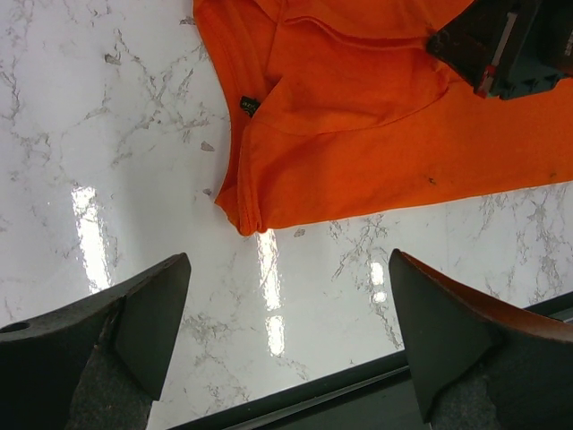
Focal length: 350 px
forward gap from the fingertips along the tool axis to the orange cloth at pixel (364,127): 174 mm
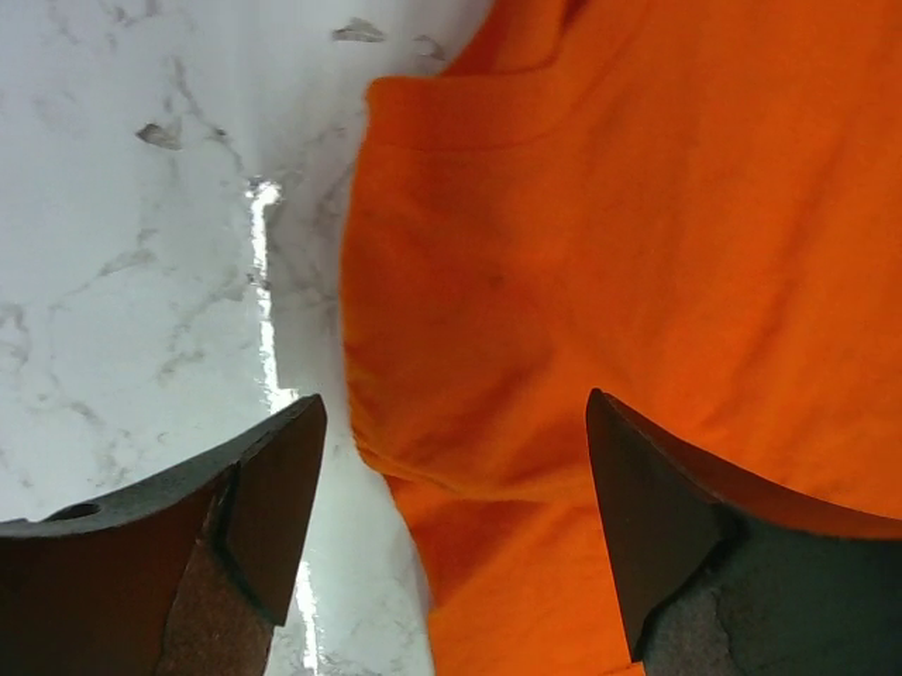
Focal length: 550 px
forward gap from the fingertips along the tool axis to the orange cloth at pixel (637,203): 64 mm
